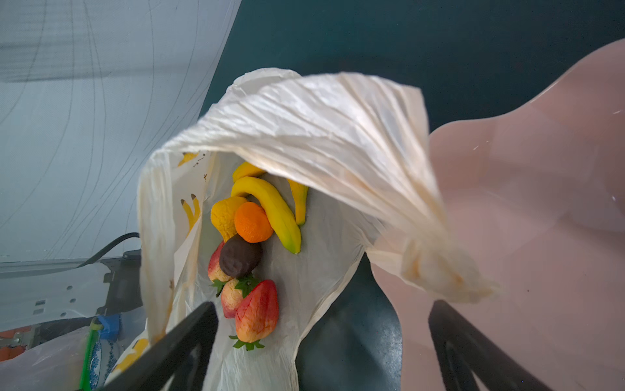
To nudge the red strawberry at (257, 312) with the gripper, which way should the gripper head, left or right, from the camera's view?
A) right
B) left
B

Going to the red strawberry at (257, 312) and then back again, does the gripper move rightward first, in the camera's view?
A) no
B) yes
A

